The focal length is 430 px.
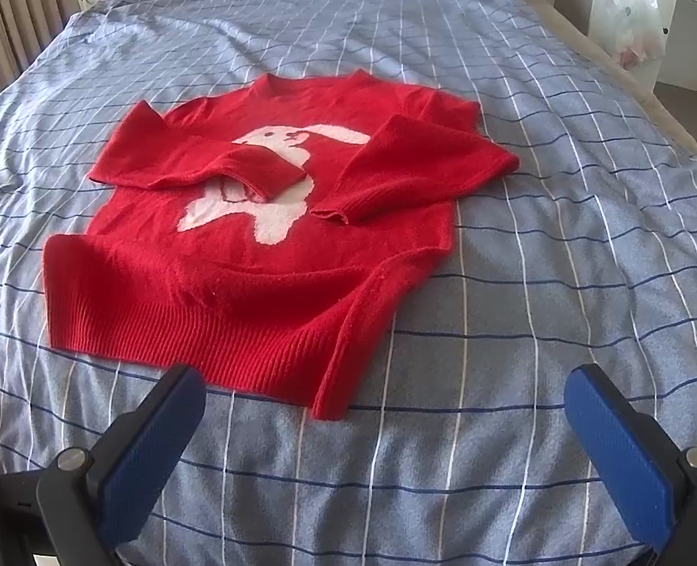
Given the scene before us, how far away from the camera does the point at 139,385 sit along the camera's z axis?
0.272 metres

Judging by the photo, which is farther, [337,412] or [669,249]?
[669,249]

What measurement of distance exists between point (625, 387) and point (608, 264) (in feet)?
0.383

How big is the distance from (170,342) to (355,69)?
45.7 centimetres

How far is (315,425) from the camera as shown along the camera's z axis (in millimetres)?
255

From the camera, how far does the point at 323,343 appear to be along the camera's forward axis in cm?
25.4

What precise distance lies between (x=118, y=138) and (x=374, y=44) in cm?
44.0

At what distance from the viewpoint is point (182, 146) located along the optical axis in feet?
1.461

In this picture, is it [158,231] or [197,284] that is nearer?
[197,284]

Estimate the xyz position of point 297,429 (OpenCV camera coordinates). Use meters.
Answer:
(-0.033, 0.092, 0.255)

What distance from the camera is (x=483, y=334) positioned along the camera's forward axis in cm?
27.3

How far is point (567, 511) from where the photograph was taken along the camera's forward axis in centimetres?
20.8

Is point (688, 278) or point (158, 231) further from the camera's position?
point (158, 231)

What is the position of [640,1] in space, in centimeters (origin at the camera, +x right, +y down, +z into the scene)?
(111.3, -107.0, 106.8)

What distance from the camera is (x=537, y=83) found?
0.491 metres

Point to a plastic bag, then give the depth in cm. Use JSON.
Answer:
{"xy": [636, 20], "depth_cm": 112.8}

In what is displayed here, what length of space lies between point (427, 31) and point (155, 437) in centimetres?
79.2

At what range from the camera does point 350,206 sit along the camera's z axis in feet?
1.084
